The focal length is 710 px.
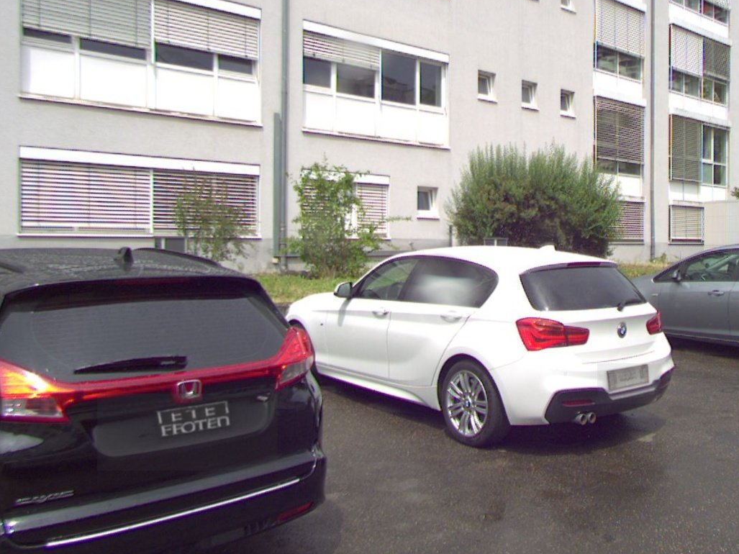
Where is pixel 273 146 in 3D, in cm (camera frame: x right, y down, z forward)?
(-194, -260, 1491)

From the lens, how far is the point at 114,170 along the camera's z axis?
13.2 m

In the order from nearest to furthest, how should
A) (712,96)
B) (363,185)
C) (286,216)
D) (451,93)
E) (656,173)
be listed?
(286,216) → (363,185) → (451,93) → (656,173) → (712,96)

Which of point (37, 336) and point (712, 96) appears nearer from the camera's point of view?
point (37, 336)

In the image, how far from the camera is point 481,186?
13.3 meters

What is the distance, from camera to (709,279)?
9.08 metres

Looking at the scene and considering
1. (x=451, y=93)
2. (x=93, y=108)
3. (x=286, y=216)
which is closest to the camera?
(x=93, y=108)

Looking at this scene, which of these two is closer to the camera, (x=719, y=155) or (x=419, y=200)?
(x=419, y=200)

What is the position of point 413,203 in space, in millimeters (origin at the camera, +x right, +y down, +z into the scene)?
(1087, -1685, 17092)

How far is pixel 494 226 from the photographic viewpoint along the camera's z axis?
13124 mm

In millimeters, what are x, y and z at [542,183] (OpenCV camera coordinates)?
(3220, -1676, 12928)

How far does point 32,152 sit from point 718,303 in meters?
10.9

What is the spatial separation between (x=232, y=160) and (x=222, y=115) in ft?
2.96

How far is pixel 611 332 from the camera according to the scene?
5042 mm

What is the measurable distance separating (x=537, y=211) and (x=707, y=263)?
166 inches

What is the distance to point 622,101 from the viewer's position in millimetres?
21776

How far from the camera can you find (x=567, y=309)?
493cm

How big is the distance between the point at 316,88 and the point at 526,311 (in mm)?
11634

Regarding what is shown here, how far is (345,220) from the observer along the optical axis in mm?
16182

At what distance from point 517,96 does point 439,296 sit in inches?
574

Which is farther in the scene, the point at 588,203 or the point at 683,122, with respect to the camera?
the point at 683,122

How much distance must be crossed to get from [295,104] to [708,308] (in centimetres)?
947

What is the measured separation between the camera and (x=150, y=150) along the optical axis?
1352 cm
